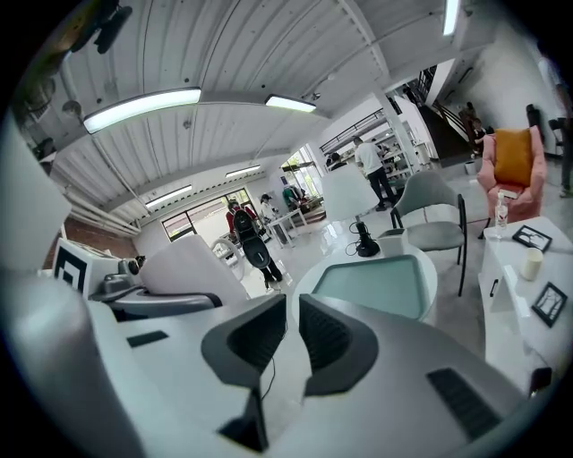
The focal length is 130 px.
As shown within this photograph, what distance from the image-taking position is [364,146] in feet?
7.319

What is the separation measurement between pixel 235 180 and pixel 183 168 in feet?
6.579

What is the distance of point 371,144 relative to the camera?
217.2 centimetres

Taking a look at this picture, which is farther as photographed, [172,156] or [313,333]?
[172,156]

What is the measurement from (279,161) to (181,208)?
12.192ft

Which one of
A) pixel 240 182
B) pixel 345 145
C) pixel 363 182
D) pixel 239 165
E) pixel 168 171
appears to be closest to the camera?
pixel 363 182

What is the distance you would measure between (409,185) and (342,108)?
3511 mm

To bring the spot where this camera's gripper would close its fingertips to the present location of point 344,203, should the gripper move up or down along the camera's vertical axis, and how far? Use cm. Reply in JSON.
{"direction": "up", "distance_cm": 13.4}

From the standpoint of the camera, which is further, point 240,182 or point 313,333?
point 240,182

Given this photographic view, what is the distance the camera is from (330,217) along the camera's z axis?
0.488 meters

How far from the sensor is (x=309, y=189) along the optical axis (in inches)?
198.31

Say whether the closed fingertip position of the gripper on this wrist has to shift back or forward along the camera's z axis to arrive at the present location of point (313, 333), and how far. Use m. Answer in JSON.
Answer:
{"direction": "back", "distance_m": 0.025}

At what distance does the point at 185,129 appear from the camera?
60.89 inches

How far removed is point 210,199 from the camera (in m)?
4.057

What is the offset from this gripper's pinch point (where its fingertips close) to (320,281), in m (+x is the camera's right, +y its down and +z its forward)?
(0.119, 0.150, 0.380)

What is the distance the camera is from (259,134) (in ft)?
9.206

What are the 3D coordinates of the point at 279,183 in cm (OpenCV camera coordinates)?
(-39.5, -162.2, 483.3)

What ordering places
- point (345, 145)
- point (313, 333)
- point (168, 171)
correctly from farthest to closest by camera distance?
point (345, 145) → point (168, 171) → point (313, 333)

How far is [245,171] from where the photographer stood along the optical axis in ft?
11.482

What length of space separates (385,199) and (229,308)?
345.3 cm

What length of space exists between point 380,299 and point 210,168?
12.172 ft

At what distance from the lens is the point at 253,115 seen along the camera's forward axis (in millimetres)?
2092

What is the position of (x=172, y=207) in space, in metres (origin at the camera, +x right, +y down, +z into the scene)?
(-3.727, -0.625, 3.447)

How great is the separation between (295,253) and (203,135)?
2929mm

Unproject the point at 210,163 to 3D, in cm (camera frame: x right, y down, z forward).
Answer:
(-194.6, -157.9, 284.2)

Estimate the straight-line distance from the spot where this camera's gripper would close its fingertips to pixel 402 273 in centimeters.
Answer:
40.8

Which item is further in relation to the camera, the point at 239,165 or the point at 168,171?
the point at 239,165
